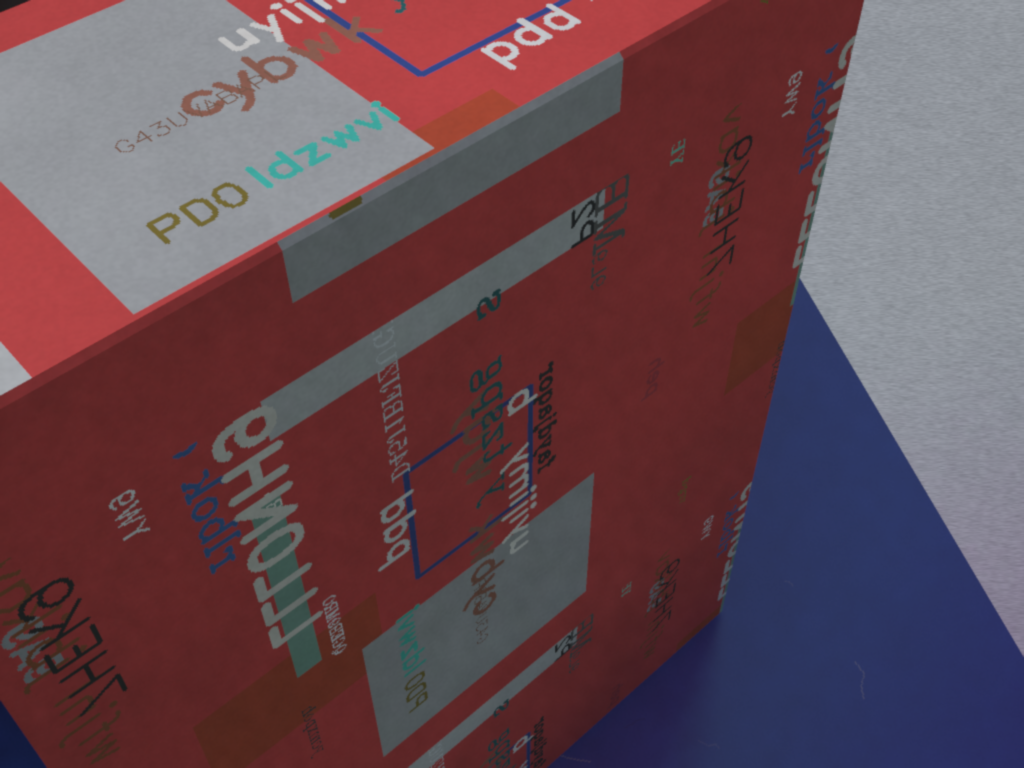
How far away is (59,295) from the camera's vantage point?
0.414ft

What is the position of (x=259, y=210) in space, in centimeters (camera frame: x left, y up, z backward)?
(2.8, 1.9, -13.5)

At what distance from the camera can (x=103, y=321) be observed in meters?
0.124

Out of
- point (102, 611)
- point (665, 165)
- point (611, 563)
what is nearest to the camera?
point (102, 611)

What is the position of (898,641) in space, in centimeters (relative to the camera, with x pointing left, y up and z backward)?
(-10.2, -6.8, -32.1)

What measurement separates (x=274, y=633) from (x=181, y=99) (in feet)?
0.248

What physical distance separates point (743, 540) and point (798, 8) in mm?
194

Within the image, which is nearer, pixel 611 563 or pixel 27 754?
pixel 611 563

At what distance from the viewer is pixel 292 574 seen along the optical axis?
169 mm

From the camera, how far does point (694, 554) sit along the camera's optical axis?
0.284 meters

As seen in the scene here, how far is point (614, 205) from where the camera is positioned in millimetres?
173

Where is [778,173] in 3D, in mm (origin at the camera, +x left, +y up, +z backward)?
(-44, 35, -203)

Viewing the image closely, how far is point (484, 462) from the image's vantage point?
0.621 ft

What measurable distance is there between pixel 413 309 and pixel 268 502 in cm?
3.1

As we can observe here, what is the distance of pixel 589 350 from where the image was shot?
19.2cm

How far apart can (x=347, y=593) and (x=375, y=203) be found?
0.228ft

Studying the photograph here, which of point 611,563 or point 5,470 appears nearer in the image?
point 5,470

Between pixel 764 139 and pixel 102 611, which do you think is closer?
pixel 102 611

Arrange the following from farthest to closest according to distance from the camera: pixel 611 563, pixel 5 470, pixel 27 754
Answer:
pixel 27 754 → pixel 611 563 → pixel 5 470

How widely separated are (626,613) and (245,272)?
0.550ft

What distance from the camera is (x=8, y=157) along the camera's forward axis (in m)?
0.141

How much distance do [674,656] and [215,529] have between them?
0.193m

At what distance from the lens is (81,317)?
0.407 feet
